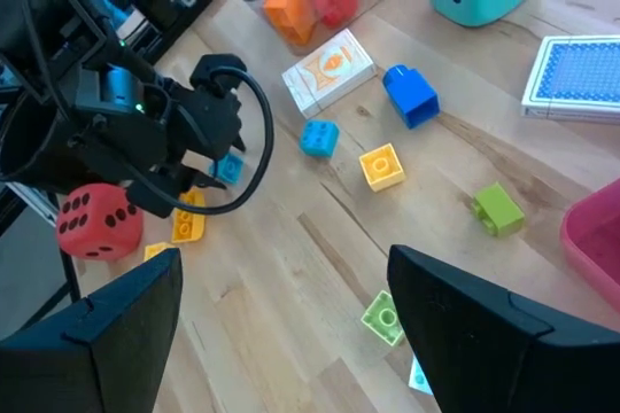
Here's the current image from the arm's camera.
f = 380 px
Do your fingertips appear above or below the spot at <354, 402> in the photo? In the photo, the fingertips are above the spot at <354, 402>.
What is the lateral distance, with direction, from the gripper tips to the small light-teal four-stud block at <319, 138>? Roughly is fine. Close to 53 mm right.
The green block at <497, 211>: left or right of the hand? My answer: right.
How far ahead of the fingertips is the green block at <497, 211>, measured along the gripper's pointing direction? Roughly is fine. 161 mm from the fingertips.
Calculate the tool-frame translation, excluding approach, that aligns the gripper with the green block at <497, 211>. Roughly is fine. Shift 168 mm right and 47 mm down.
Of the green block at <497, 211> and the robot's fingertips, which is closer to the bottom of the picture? The robot's fingertips are nearer the bottom of the picture than the green block at <497, 211>.
